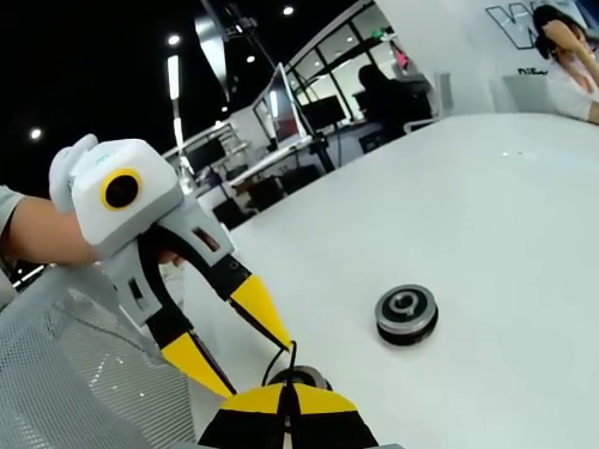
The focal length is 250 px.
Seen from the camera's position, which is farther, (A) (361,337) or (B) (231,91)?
(B) (231,91)

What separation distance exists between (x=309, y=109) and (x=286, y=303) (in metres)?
2.486

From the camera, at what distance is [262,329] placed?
0.139 metres

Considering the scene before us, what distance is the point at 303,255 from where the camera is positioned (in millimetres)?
317

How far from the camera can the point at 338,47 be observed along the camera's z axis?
303.1 centimetres

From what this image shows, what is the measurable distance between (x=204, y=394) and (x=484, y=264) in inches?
10.10

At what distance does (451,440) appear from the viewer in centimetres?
7.1

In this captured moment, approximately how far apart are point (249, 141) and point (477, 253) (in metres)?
4.787

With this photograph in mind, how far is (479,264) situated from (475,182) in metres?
0.186

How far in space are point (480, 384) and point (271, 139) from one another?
5.049m

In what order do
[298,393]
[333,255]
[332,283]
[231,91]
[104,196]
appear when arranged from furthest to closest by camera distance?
[231,91], [333,255], [332,283], [104,196], [298,393]

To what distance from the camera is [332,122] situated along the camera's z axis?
251.5 centimetres

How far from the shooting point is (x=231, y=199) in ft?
11.486

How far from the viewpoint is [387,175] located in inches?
18.82

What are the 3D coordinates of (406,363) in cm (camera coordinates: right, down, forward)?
(6.7, 8.2, 12.7)

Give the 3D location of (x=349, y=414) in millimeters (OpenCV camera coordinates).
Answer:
(18, 63, 66)

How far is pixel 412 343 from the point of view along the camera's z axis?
13.4 cm

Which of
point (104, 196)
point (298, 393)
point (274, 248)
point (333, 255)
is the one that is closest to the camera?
point (298, 393)

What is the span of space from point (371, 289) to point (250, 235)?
33.9cm

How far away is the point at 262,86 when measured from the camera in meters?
4.369

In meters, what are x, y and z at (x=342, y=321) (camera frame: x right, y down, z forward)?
(0.034, 0.075, 0.185)

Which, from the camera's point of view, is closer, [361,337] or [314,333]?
[361,337]

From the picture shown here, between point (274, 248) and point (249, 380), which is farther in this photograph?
point (274, 248)
